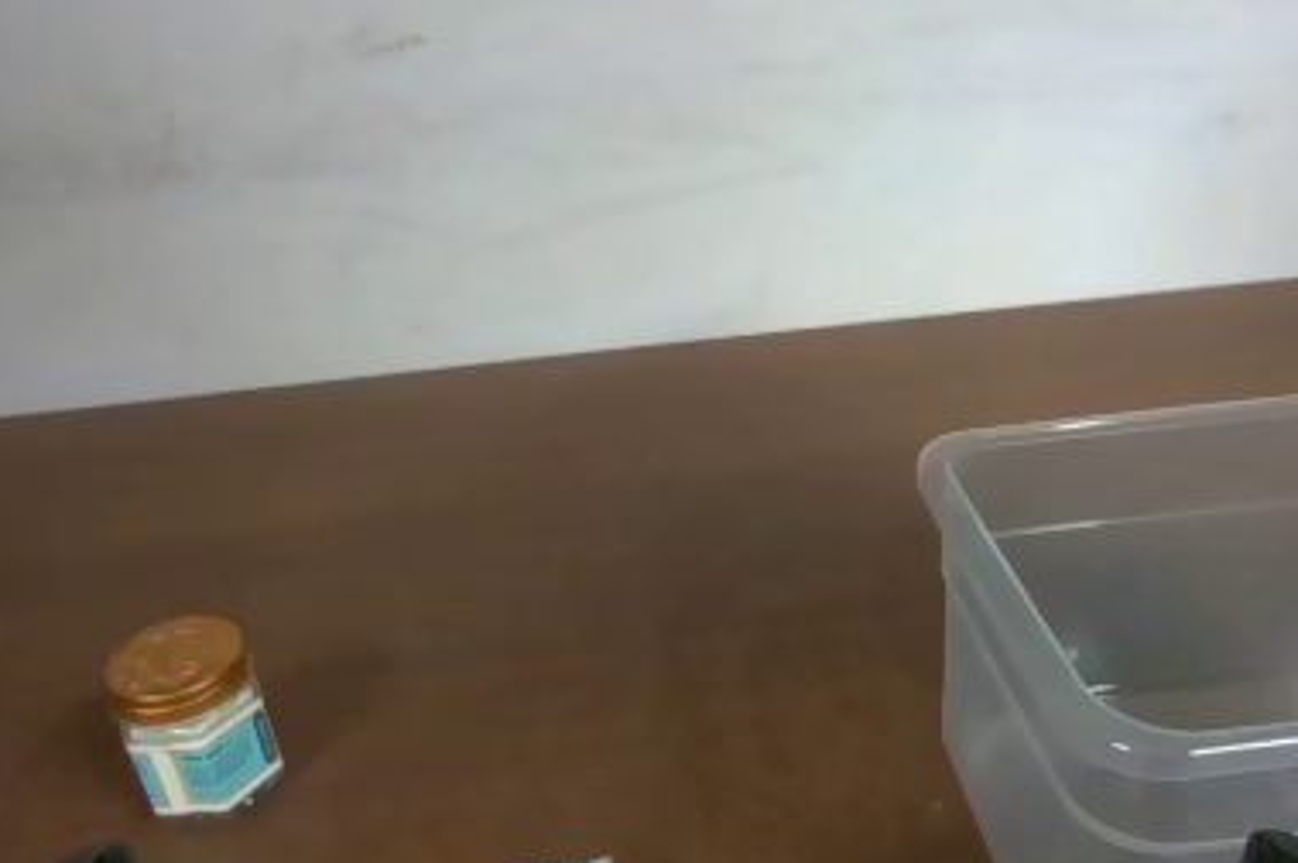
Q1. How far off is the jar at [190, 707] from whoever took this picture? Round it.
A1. 32 cm

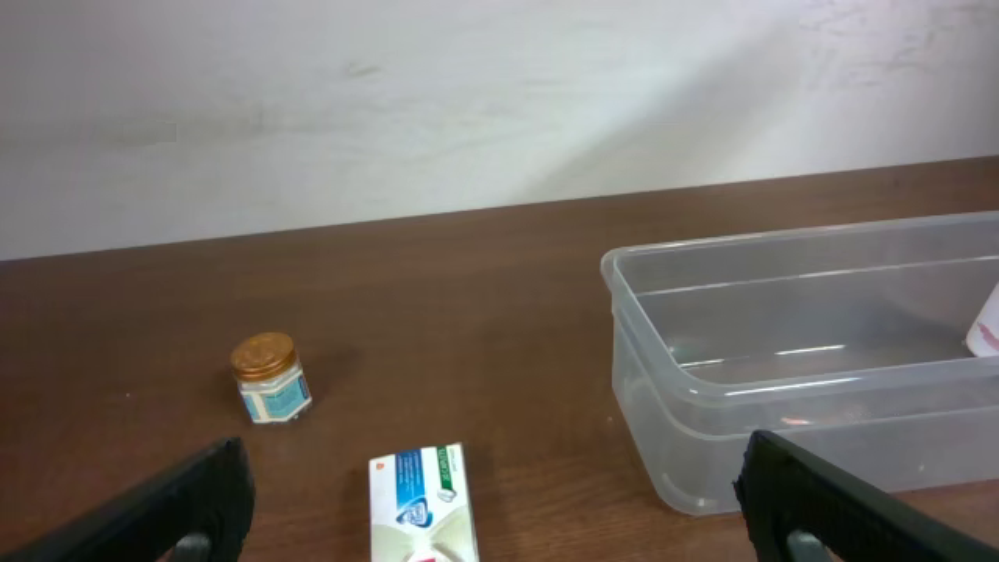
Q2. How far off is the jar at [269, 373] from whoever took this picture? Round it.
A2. 32 cm

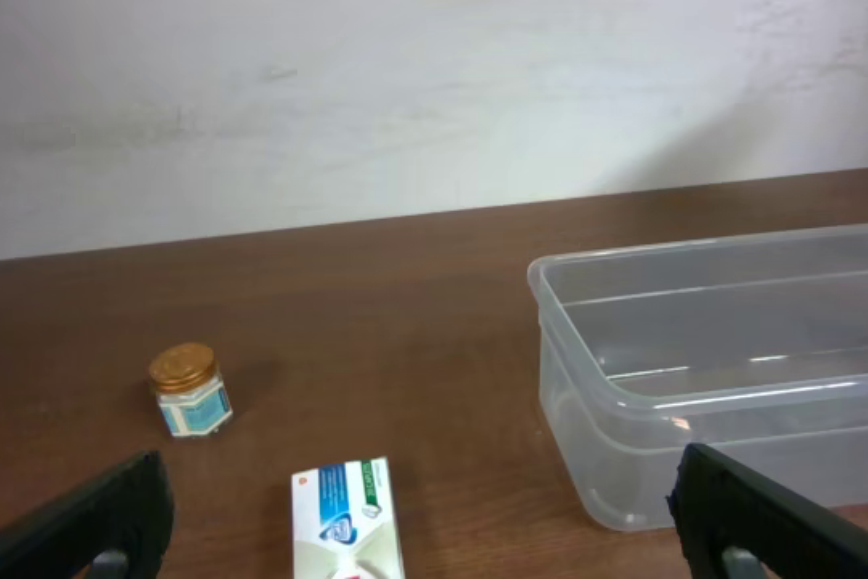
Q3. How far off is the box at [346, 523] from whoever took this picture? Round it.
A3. 25 cm

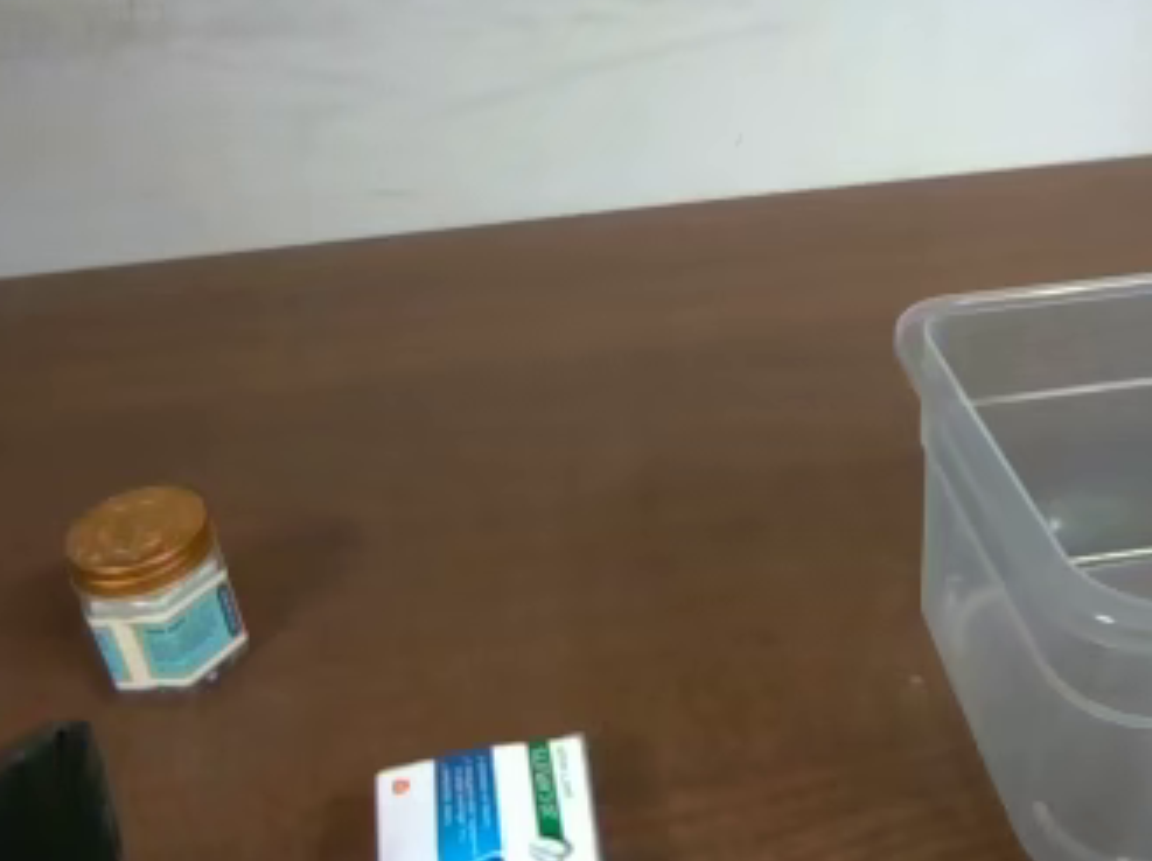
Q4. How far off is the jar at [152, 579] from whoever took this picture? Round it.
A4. 32 cm

